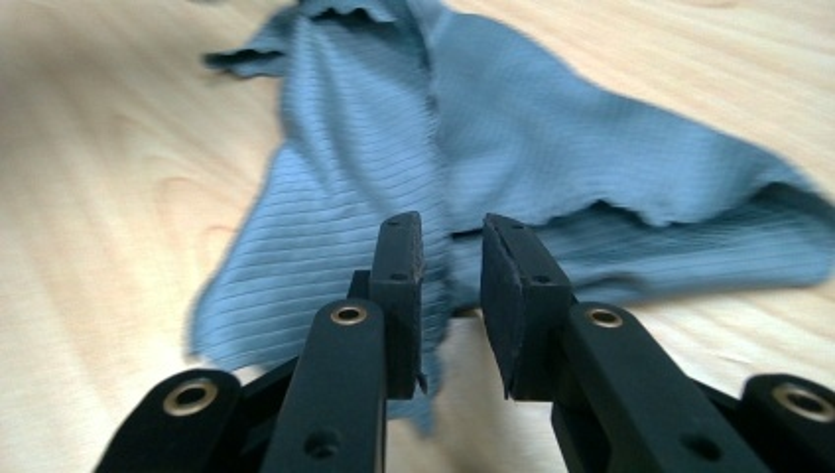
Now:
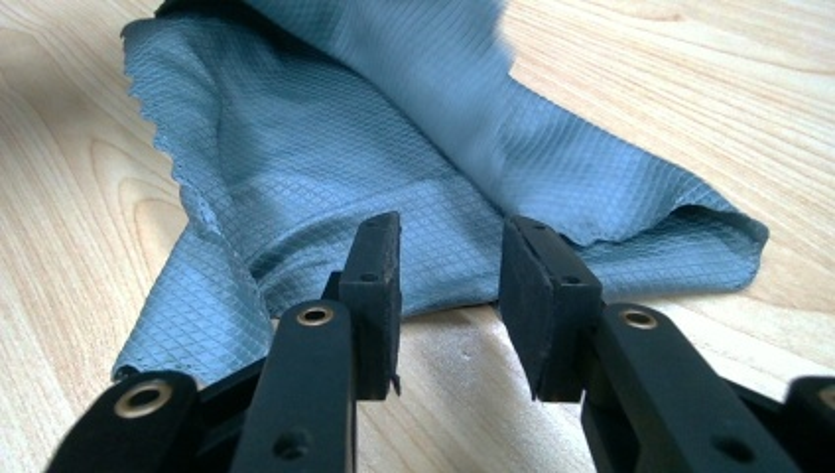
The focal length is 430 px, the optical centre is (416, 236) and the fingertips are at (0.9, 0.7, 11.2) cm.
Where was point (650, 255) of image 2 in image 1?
[719, 246]
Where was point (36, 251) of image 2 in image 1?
[58, 229]
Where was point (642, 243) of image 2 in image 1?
[710, 235]
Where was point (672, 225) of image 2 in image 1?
[743, 213]
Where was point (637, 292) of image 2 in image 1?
[702, 288]
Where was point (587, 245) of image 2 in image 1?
[661, 227]
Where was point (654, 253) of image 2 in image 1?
[723, 244]
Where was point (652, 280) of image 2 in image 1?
[721, 274]
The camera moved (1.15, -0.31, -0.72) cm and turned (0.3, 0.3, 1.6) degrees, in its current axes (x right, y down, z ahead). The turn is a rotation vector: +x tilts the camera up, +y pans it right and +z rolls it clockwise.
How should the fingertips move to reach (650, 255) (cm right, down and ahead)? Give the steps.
In image 1: (719, 246)
Lens distortion: small
Corrected for the turn = (719, 246) rotated by (-0.3, -0.3, -1.6) degrees = (716, 240)
Parallax in x = 716 - 650 = 66 px
Pixels from centre = 716 - 416 = 300 px
Depth = (focal length * move right - pixels from centre * move ahead) / parallax = (430 * 1.15 - 300 * (-0.72)) / 66 = (494.5 - (-216)) / 66 = 710.5 / 66 = 10.8 cm
Right of the camera = (x - centre x) * depth / focal length = (650 - 416) * 10.8 / 430 = 5.9 cm
Down from the camera = (y - centre y) * depth / focal length = (255 - 236) * 10.8 / 430 = 0.5 cm
Offset = (right, down, depth) - fingertips = (5.9, 0.5, 10.8) - (0.9, 0.7, 11.2) = (5.0, -0.2, -0.4) cm
Would the fingertips close on that exact spot? no
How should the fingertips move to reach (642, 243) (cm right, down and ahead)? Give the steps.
In image 1: (710, 235)
Lens distortion: small
Corrected for the turn = (710, 235) rotated by (-0.3, -0.3, -1.6) degrees = (707, 229)
Parallax in x = 707 - 642 = 65 px
Pixels from centre = 707 - 416 = 291 px
Depth = (focal length * move right - pixels from centre * move ahead) / parallax = (430 * 1.15 - 291 * (-0.72)) / 65 = (494.5 - (-209.52)) / 65 = 704.02 / 65 = 10.8 cm
Right of the camera = (x - centre x) * depth / focal length = (642 - 416) * 10.8 / 430 = 5.7 cm
Down from the camera = (y - centre y) * depth / focal length = (243 - 236) * 10.8 / 430 = 0.2 cm
Offset = (right, down, depth) - fingertips = (5.7, 0.2, 10.8) - (0.9, 0.7, 11.2) = (4.8, -0.5, -0.4) cm
Would the fingertips close on that exact spot? maybe
